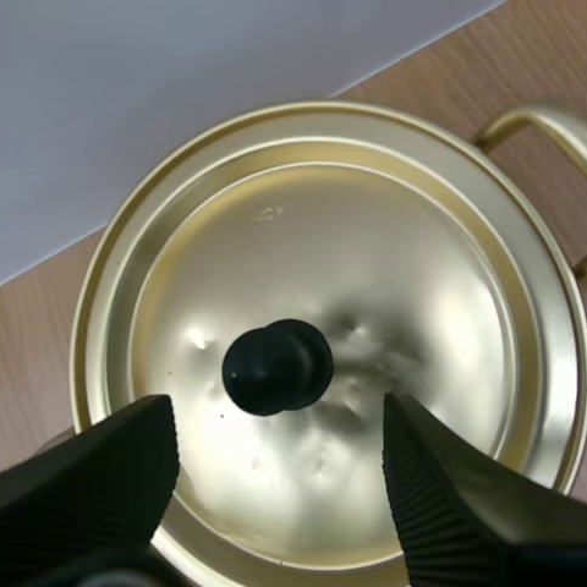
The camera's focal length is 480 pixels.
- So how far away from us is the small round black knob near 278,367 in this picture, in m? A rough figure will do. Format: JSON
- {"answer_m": 0.13}
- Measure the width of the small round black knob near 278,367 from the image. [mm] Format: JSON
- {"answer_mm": 34}
